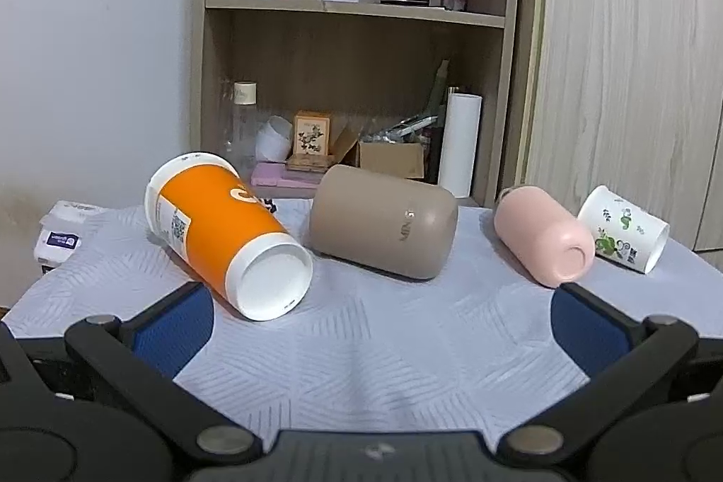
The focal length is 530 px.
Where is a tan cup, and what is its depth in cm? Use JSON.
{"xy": [385, 221], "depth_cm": 39.1}
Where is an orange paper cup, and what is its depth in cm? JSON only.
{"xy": [222, 233], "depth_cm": 33.2}
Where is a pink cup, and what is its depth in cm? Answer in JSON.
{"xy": [544, 233], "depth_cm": 40.5}
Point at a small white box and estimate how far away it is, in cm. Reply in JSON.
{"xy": [63, 233], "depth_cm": 86.5}
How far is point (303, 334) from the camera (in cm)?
32.0
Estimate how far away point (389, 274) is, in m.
0.413
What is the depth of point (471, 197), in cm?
91.0
